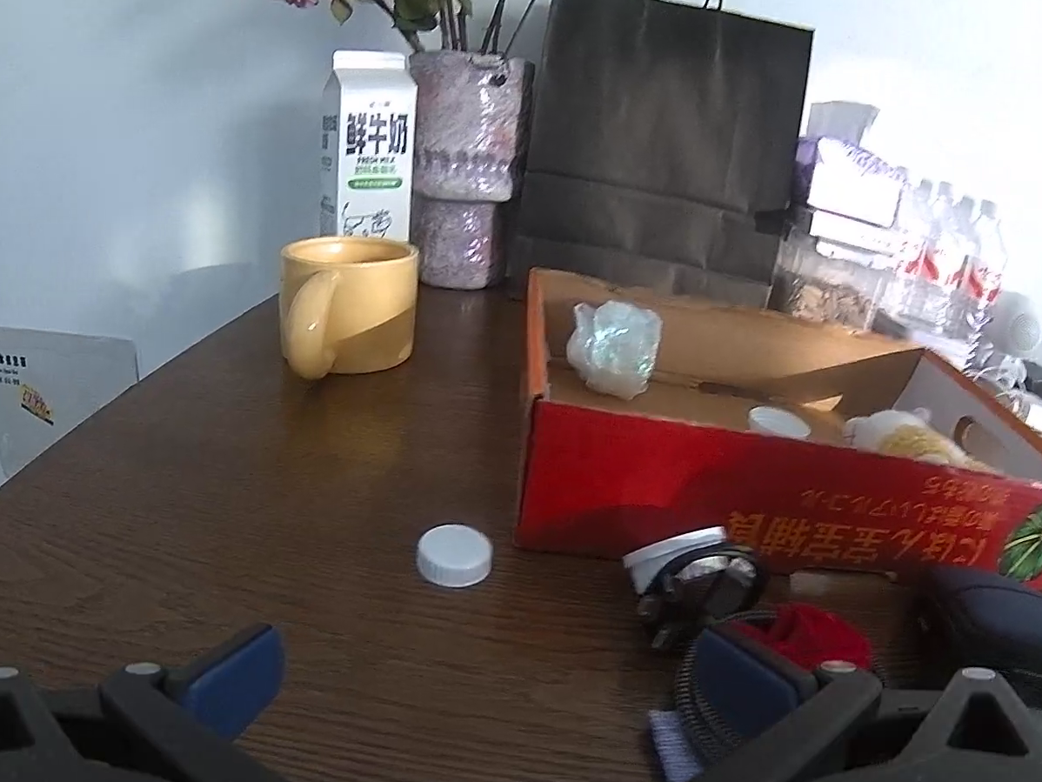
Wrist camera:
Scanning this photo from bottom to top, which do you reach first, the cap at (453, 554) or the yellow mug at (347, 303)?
the cap
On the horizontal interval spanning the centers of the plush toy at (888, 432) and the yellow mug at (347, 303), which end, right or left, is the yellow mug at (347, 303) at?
left
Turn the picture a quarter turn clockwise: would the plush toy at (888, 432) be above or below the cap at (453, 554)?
below
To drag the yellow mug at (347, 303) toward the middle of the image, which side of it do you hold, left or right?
right
